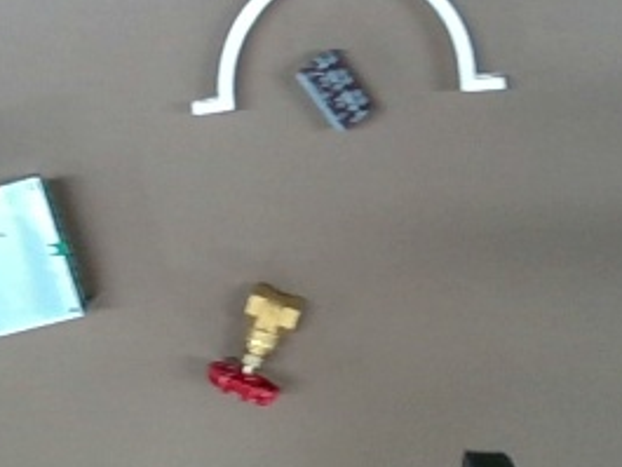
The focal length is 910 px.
Relative to the camera, the spot at (620, 245) sits at a depth of 62.9 cm.
The spot at (456, 465) appears at a camera distance of 67.3 cm.
Measured from the camera, the spot at (57, 212) is 62.3 cm away.
The depth of the spot at (386, 3) is 58.5 cm.
The real-world distance between the spot at (327, 418) and the spot at (620, 245) is approximately 23.5 cm.
The distance from the camera to the spot at (362, 240) is 62.9 cm.
The image puts the spot at (327, 418) at a depth of 66.4 cm.
